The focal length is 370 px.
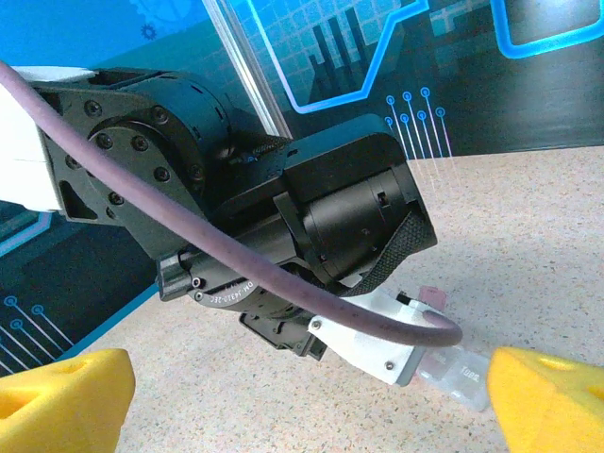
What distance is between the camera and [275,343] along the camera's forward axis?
275 millimetres

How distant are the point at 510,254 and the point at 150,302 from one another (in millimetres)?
599

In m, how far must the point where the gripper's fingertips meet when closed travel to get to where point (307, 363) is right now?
0.32

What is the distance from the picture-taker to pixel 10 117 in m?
0.14

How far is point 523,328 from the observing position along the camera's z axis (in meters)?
0.32

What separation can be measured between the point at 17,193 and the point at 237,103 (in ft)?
2.57

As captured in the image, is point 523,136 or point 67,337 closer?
point 523,136

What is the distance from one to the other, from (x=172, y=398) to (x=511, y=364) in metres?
0.44

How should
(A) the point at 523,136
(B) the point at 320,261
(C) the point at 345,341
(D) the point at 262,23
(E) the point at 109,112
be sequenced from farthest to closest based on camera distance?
(D) the point at 262,23 > (A) the point at 523,136 > (C) the point at 345,341 > (B) the point at 320,261 > (E) the point at 109,112

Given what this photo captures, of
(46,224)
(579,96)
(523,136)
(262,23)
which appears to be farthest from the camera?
(262,23)

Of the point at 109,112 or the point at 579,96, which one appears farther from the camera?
the point at 579,96

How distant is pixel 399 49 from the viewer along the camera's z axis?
623 millimetres

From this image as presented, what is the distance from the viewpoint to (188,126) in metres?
0.14

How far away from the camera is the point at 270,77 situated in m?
0.88

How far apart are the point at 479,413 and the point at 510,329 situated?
0.09 m

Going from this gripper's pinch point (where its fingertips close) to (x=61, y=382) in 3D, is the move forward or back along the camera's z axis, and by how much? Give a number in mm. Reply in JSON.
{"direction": "back", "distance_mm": 21}

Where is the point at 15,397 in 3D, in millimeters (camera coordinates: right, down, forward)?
(-55, 32, 70)

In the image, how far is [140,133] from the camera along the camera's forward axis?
0.14 metres

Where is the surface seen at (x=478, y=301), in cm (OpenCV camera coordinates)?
(17.6, 7.2, 36.9)

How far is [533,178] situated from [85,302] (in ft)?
2.60

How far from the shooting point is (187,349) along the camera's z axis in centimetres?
51.2

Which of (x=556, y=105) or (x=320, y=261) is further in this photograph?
(x=556, y=105)

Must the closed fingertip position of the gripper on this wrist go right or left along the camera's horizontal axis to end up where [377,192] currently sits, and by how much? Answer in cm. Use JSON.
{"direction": "right", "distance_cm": 3.1}

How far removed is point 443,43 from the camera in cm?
57.1

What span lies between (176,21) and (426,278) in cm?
73.6

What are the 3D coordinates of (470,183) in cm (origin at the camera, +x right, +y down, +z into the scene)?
(25.6, -7.2, 56.3)

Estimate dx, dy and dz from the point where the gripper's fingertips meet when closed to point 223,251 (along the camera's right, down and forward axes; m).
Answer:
(-0.023, -0.029, 0.008)
